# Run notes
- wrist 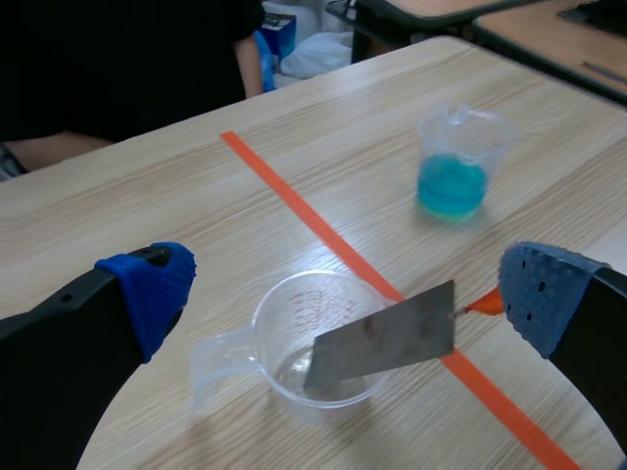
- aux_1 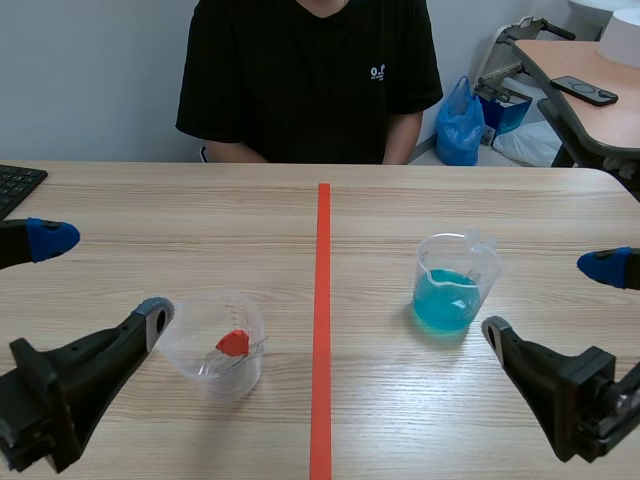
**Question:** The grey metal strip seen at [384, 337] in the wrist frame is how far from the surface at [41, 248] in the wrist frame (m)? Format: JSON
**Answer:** {"result_m": 0.372}

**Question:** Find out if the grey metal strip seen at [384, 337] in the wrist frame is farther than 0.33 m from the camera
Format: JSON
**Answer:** {"result": false}

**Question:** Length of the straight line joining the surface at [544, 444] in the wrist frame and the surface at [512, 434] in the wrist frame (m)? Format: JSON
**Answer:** {"result_m": 0.022}

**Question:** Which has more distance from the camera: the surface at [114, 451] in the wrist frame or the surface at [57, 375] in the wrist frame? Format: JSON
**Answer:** {"result": "surface at [114, 451] in the wrist frame"}

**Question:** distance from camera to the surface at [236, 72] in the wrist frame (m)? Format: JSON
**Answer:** {"result_m": 0.739}

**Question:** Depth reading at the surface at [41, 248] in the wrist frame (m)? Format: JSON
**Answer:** {"result_m": 0.398}

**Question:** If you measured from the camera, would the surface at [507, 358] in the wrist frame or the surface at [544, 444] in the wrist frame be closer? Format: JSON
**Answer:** {"result": "surface at [544, 444] in the wrist frame"}

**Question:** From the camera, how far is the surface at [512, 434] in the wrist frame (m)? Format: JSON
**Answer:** {"result_m": 0.286}

